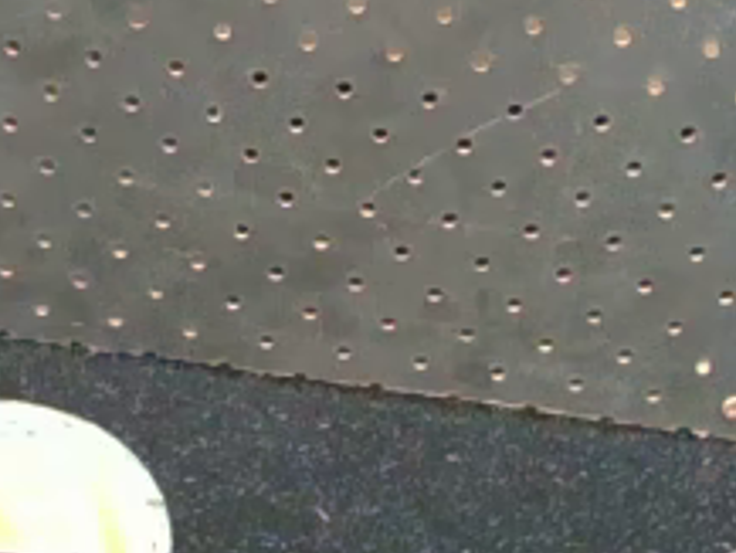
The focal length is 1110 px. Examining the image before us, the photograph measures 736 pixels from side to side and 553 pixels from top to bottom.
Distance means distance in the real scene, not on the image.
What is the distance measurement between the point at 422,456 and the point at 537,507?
0.038 meters

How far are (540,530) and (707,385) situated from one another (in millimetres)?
87

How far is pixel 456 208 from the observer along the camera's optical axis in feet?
1.199

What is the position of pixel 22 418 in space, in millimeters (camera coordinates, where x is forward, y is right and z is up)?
(253, -81, -33)

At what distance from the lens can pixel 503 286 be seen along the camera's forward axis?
37.8 cm

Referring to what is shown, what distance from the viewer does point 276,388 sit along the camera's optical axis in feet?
1.260

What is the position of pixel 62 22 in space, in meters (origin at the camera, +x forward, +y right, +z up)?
(0.335, -0.095, 0.080)

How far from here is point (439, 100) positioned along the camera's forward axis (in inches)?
13.76

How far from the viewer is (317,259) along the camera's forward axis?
37.2cm

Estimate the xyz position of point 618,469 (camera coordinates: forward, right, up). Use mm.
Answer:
(379, 79, -62)

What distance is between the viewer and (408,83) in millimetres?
347

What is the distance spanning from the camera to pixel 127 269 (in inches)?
14.67

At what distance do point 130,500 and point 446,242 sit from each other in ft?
0.523

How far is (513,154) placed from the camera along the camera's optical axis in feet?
1.175

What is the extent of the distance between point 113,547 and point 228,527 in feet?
0.201

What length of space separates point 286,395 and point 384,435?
0.120 feet

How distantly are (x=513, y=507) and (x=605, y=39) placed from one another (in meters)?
0.145

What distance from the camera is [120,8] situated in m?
0.334

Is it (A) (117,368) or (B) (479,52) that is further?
(A) (117,368)
